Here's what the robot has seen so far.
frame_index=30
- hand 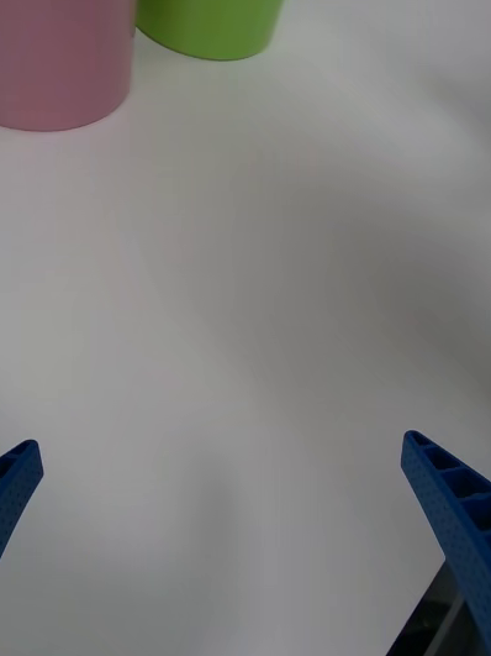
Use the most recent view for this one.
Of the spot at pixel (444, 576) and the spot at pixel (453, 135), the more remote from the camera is the spot at pixel (453, 135).
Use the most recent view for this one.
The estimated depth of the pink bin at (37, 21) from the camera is 27.9 centimetres.
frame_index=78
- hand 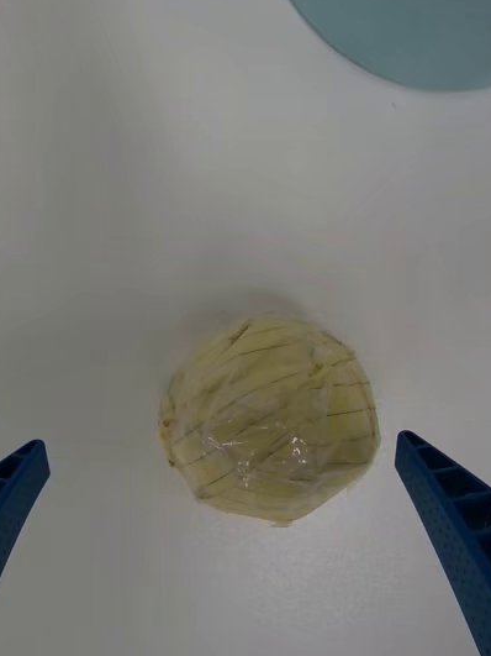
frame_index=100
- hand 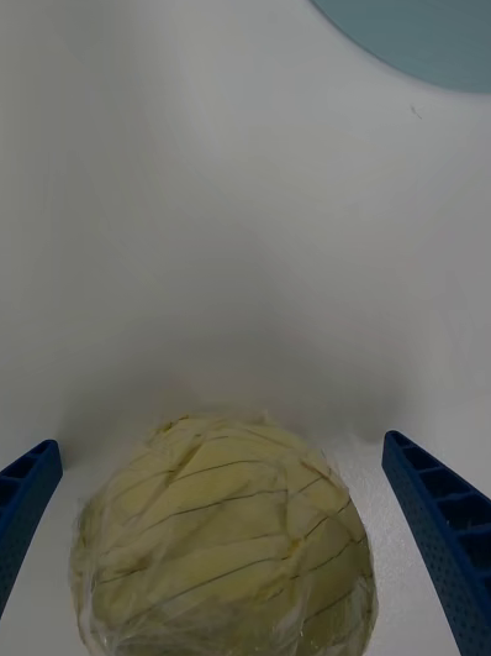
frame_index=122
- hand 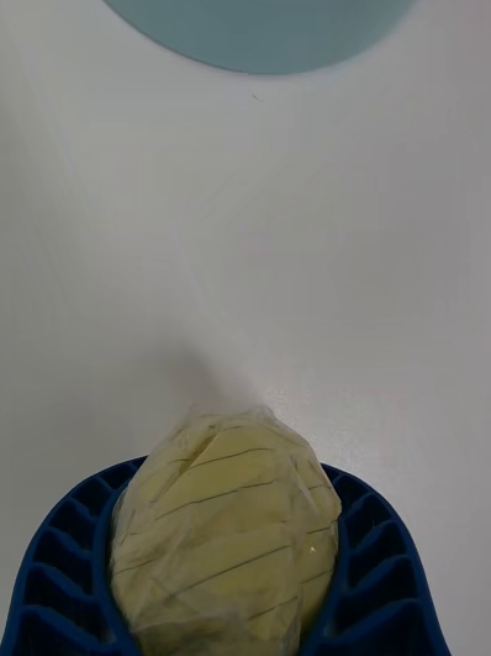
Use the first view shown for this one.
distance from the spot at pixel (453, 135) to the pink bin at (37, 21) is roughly 37.2 centimetres
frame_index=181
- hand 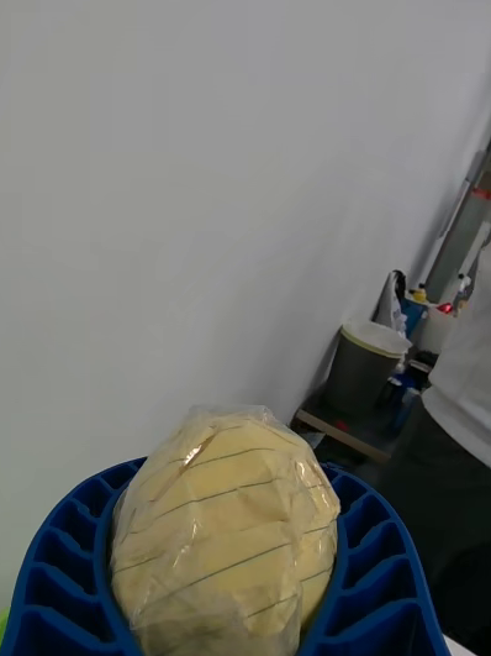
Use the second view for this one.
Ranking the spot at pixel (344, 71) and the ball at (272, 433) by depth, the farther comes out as the spot at pixel (344, 71).
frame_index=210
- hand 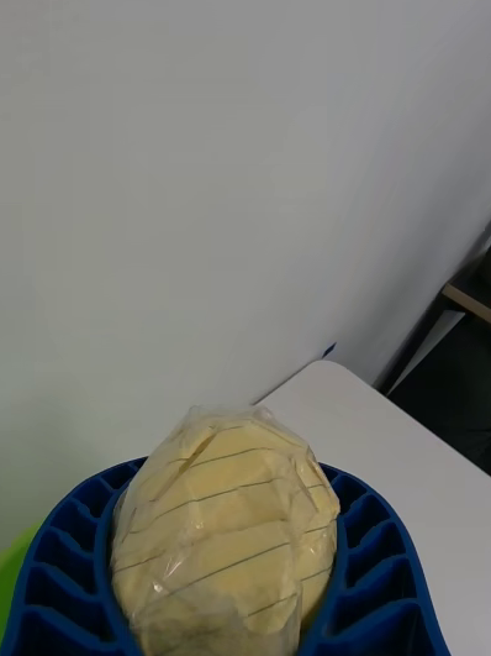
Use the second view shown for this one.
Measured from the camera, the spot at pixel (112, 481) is 19.2 centimetres away.
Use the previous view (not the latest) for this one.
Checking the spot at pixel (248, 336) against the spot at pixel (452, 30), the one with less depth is the spot at pixel (248, 336).
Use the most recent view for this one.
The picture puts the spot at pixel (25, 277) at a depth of 21.8 centimetres.
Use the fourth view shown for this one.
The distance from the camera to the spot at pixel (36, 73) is 17.0 centimetres.
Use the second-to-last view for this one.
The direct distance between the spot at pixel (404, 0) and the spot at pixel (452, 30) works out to 50.9 centimetres.
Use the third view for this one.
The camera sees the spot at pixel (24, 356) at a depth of 14.2 centimetres.
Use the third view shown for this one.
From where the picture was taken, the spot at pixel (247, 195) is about 14.6 centimetres away.
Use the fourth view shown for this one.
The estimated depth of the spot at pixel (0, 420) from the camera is 15.9 centimetres.
